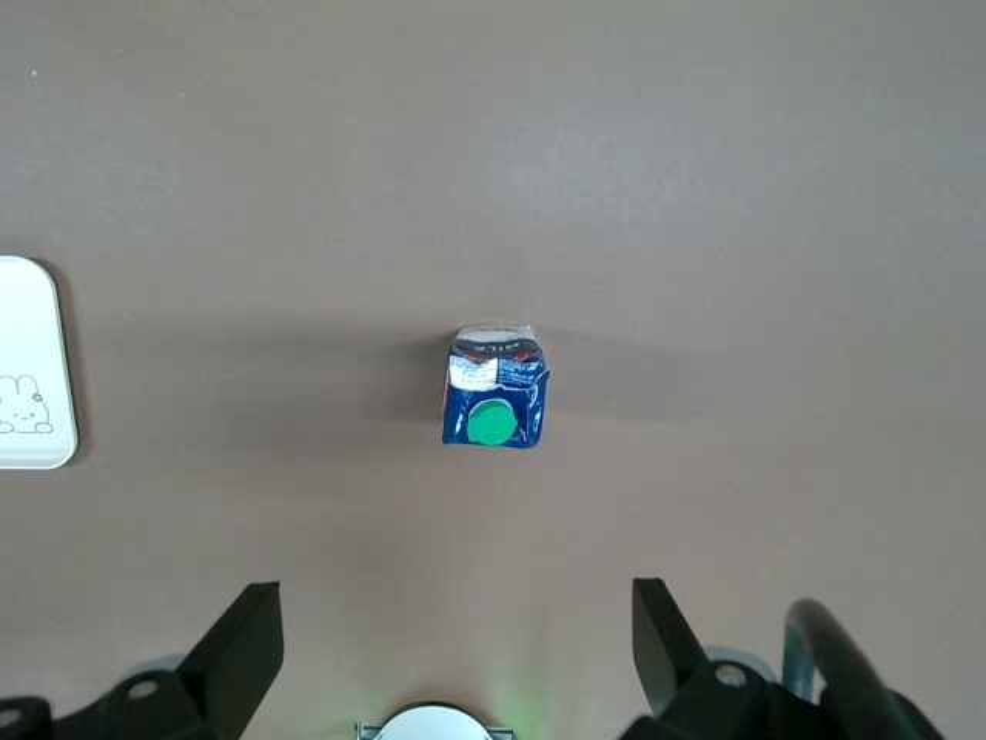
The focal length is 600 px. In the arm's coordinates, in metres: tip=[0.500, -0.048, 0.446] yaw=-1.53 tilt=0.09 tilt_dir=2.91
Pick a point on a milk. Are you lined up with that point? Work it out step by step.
Milk: at (493, 404)
Spot straight below the gripper: (485, 385)
Gap right in the image ≈ 0.005 m
Gap up in the image ≈ -0.012 m
Image right, in the arm's axes = (cos(yaw), sin(yaw)) = (cos(-1.53), sin(-1.53)) = (0.041, -0.999)
Image up, in the arm's axes = (-sin(yaw), cos(yaw)) = (0.999, 0.041)
Move = gap right × image right + gap up × image up = 0.005 × (0.041, -0.999) + (-0.012) × (0.999, 0.041) = (-0.012, -0.005) m
Goal = tip + move = (0.500, -0.048) + (-0.012, -0.005) = (0.488, -0.053) m
Distance to move = √((-0.012)² + (-0.005)²) = 0.013 m
Lined up (within 0.02 m)? 0.013 < 0.02, so yes
